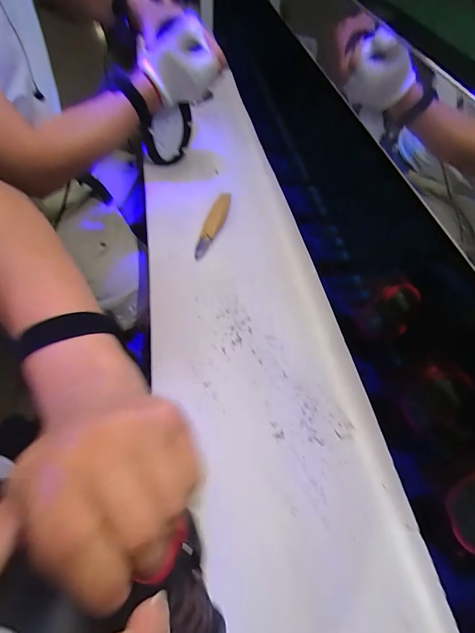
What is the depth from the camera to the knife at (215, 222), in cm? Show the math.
Edge pixels: (228, 193), (195, 259)
Physical size across the line of sight ≈ 12.6 cm
Apparent size = √((228 - 195)² + (259 - 193)²) = 74 px
Focal length ≈ 350 px
Depth = focal length × physical size / apparent size = 350 × 12.6 / 74 = 59.6 cm
